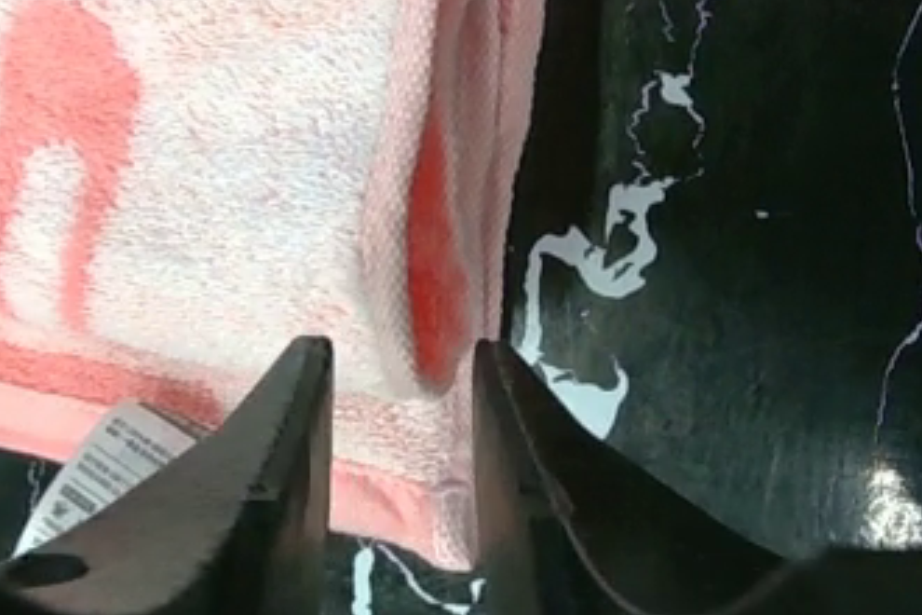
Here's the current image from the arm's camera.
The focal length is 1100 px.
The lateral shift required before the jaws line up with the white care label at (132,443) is 52 mm left.
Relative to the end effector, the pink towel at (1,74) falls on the left.
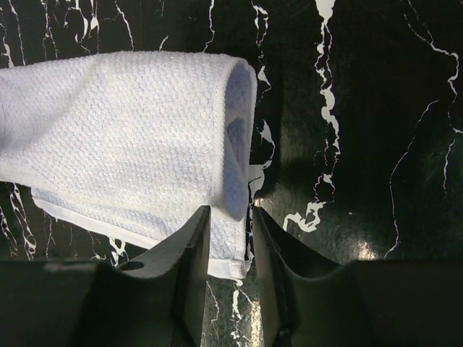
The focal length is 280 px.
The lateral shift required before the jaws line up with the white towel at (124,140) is 65 mm left.
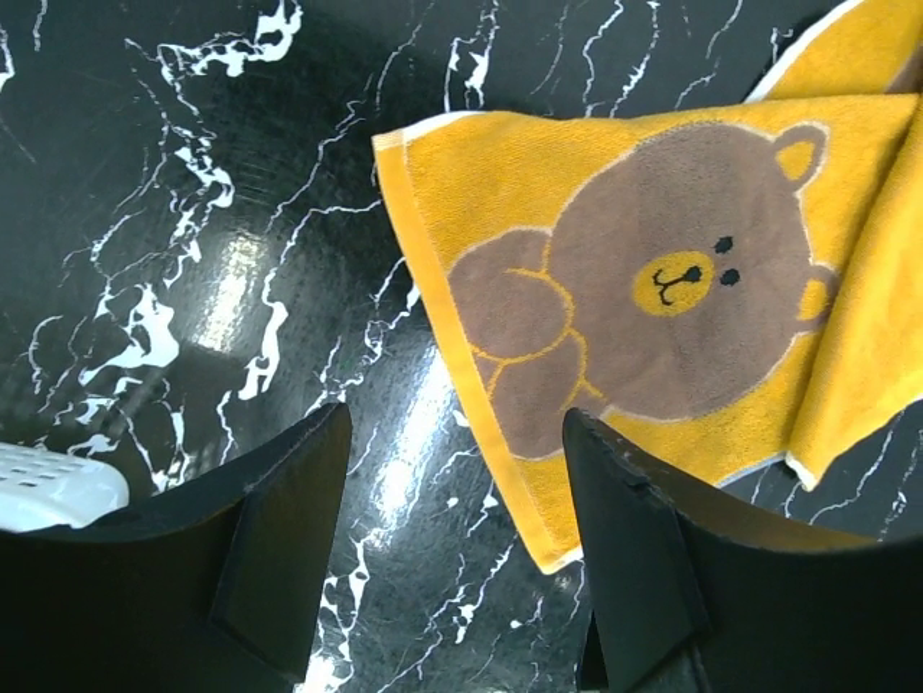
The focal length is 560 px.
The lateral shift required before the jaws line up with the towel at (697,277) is 125 mm right.
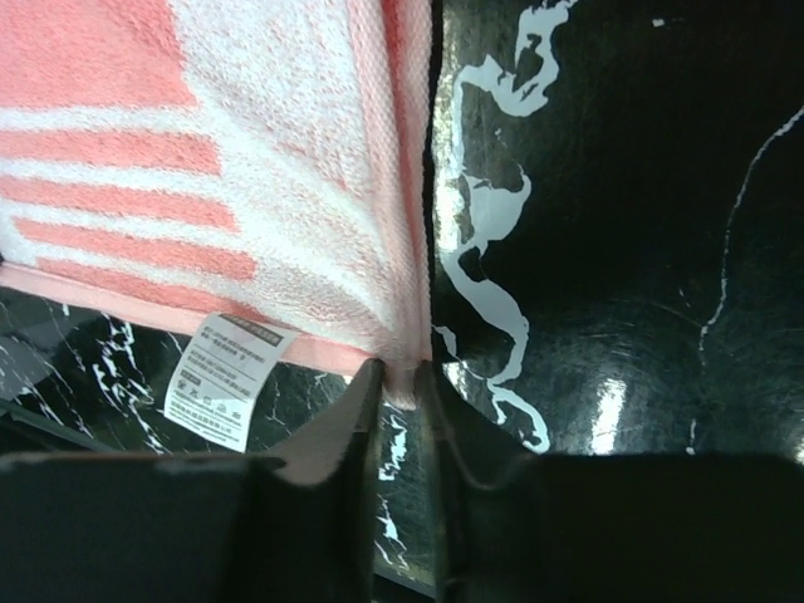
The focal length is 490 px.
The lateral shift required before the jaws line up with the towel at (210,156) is 53 mm left.
